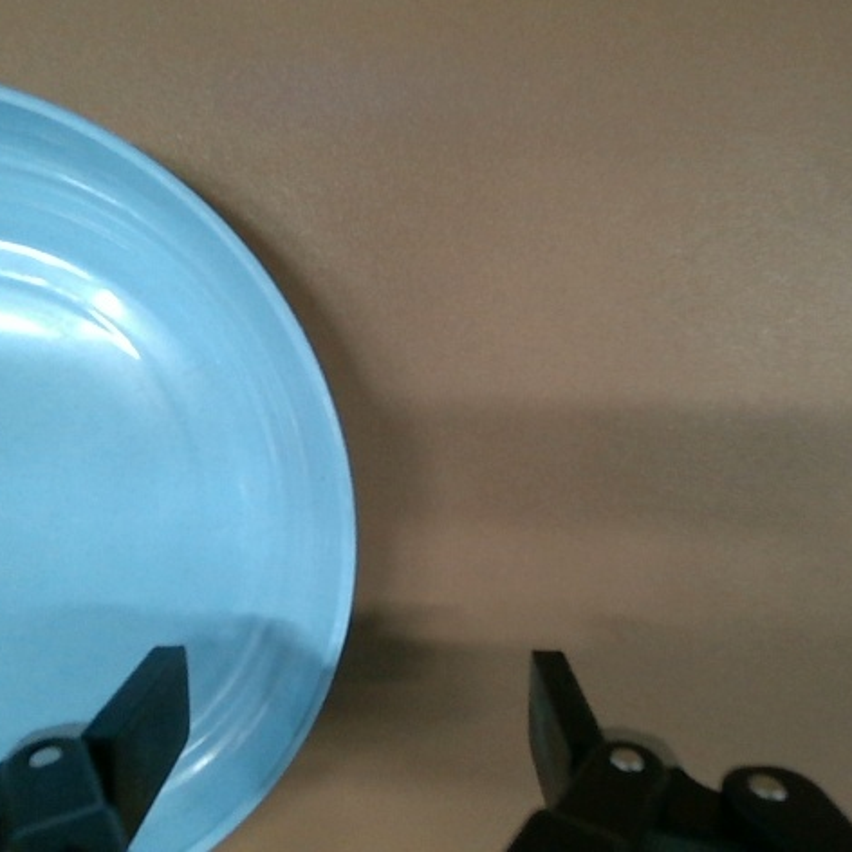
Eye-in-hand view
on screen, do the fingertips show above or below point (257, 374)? below
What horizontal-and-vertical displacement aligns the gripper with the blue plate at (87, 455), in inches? 2.7 to the left; 2.0 up
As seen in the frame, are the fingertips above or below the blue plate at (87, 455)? below
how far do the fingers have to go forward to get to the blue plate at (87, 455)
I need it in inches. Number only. 0.5
